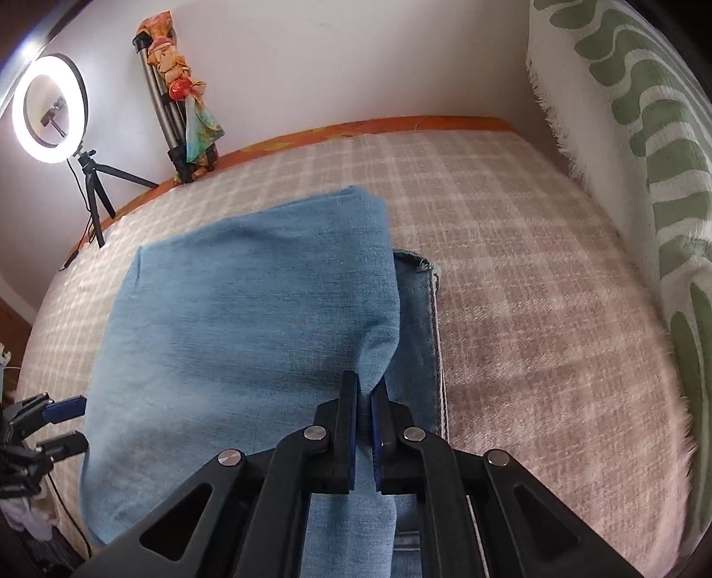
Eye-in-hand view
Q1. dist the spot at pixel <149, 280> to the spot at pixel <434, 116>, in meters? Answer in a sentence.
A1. The straight-line distance between the spot at pixel <149, 280> and the spot at pixel <434, 116> is 0.438 meters.

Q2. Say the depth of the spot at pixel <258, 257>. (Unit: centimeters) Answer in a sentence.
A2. The depth of the spot at pixel <258, 257> is 17.3 centimeters.

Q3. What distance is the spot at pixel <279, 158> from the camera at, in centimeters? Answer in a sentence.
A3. From the viewpoint of this photo, the spot at pixel <279, 158> is 32.2 centimeters away.

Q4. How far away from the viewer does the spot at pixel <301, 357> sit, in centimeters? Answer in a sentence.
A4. The camera is separated from the spot at pixel <301, 357> by 13.2 centimeters.

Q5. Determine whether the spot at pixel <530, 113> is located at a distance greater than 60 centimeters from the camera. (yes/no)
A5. No.

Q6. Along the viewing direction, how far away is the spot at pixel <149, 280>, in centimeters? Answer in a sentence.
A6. The distance between the lens and the spot at pixel <149, 280> is 19.1 centimeters.

